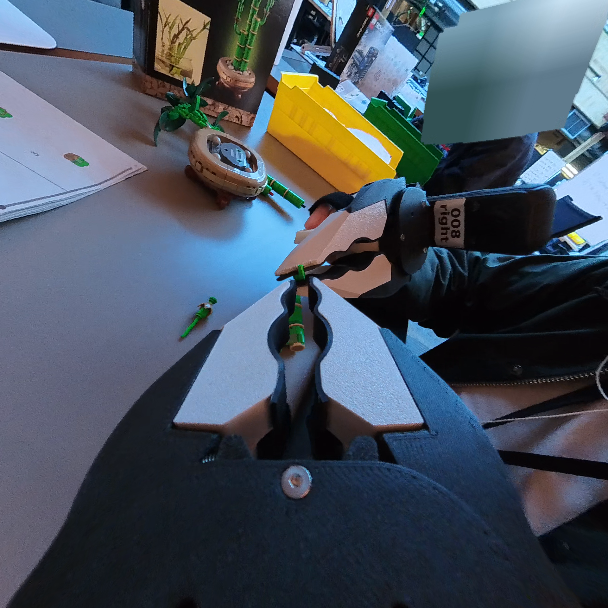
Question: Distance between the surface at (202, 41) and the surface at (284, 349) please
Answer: The distance is about 45.7 cm.

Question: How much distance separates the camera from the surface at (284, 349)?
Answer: It's roughly 26.8 cm from the lens.

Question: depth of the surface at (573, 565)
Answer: Depth: 17.4 cm.

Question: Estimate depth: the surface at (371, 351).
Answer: Its depth is about 8.5 cm.

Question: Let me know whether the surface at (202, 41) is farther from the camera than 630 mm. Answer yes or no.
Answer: No

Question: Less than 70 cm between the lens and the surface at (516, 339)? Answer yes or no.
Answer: Yes

